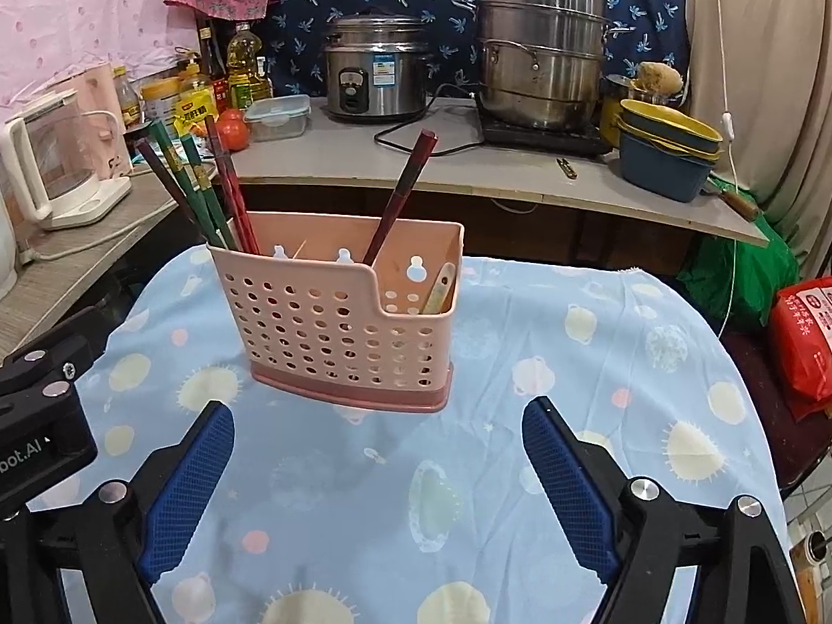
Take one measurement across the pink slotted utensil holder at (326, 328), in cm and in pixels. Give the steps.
Real size ≈ 16.1 cm
Opposite edges: (325, 401), (338, 215)
Size in the image = √((338 − 325)² + (401 − 215)²) = 186 px
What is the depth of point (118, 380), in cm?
37.3
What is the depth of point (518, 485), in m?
0.277
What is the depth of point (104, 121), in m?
0.592
